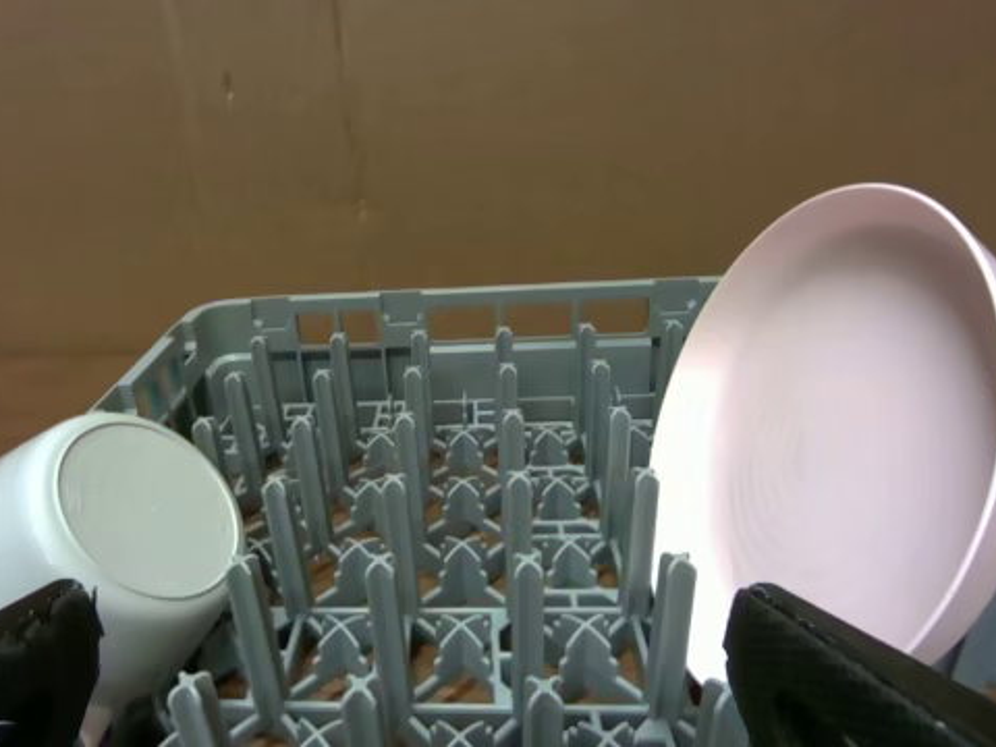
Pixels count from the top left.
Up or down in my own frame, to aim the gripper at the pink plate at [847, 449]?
For pointing at the pink plate at [847, 449], the required vertical shift in gripper coordinates is down.

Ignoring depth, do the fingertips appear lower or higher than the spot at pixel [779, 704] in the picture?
The fingertips are higher in the picture.

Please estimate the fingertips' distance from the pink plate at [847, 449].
Right now, the pink plate at [847, 449] is 21.3 cm from the gripper tips.

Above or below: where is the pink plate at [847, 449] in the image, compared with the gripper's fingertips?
In the image, the pink plate at [847, 449] is above the gripper's fingertips.

